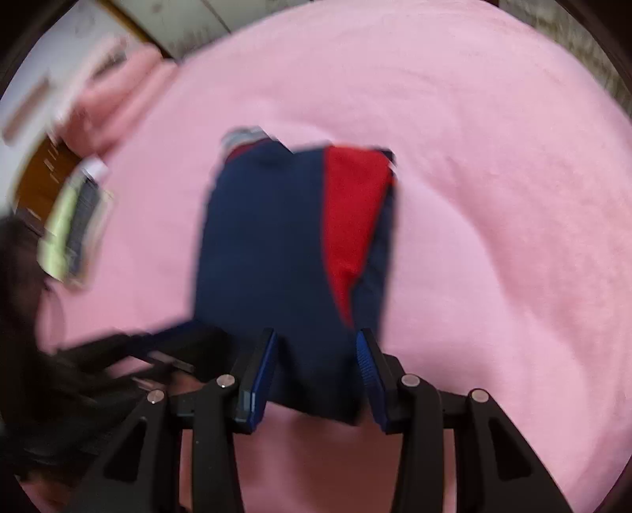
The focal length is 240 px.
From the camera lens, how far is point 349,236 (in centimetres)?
15.3

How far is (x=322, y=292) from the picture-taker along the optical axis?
0.148 meters

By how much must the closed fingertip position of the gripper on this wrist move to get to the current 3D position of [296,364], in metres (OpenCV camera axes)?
(-0.014, 0.021, 0.011)

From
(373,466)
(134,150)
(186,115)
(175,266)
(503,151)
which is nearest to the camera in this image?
(373,466)

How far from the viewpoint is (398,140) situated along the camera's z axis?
0.194 metres

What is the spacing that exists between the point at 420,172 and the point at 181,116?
22.50 inches

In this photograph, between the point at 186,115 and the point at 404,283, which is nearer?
the point at 404,283

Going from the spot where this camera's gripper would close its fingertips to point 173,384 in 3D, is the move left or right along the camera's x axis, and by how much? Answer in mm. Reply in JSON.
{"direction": "left", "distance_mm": 87}

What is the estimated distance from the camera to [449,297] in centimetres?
14.4

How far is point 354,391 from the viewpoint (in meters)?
0.132

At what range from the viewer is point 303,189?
16.7 cm

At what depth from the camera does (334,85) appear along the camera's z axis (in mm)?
255

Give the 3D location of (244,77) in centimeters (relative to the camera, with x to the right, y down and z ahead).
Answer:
(-15.5, -41.5, 37.8)

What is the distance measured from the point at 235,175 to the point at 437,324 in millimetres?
198

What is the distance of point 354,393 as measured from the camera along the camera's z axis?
0.434 feet

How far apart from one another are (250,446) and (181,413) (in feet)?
0.439

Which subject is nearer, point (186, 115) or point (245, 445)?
point (245, 445)

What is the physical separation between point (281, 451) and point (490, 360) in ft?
0.539

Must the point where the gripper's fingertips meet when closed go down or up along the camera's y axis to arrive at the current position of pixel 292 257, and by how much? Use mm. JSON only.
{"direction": "up", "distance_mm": 46}

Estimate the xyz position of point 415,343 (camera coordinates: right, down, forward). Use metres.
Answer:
(0.064, 0.047, 0.143)

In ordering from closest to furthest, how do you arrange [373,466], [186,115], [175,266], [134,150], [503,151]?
[373,466], [503,151], [175,266], [186,115], [134,150]

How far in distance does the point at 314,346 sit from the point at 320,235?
0.070 meters

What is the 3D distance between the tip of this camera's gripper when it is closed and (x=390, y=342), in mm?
52

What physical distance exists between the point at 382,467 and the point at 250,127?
1.294 feet

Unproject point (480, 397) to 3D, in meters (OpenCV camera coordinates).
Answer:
(0.060, 0.047, 0.065)

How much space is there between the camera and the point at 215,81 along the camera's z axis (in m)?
0.448
